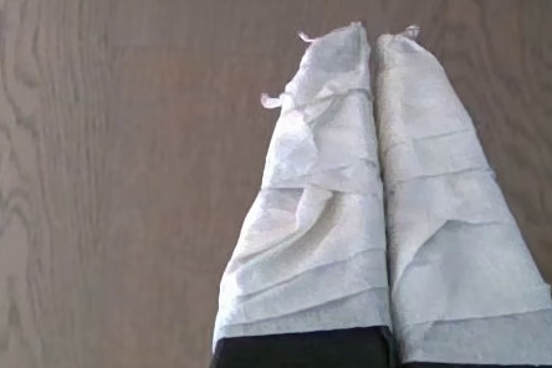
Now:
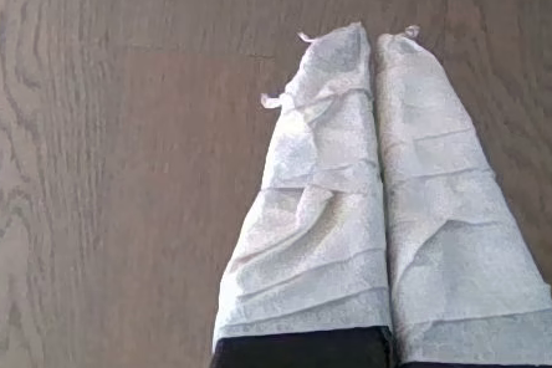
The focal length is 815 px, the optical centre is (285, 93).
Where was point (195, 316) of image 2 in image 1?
[195, 315]
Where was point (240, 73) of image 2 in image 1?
[240, 73]
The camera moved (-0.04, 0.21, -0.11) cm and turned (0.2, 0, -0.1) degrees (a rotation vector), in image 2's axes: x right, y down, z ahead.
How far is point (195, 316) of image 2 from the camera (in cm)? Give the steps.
Match in image 1: (195, 315)
Lens distortion: small
With the camera's turn undone = (195, 315) rotated by (-0.2, 0, 0.1) degrees = (195, 318)
Parallax in y = 318 − 316 = 2 px, too small to triangulate
Estimated depth ≈ 66.9 cm
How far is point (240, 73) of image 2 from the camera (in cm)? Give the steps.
Match in image 1: (240, 73)
Lens distortion: small
With the camera's turn undone = (240, 73) rotated by (-0.2, 0, 0.1) degrees = (240, 76)
Parallax in y = 76 − 73 = 3 px, too small to triangulate
Estimated depth ≈ 68.1 cm
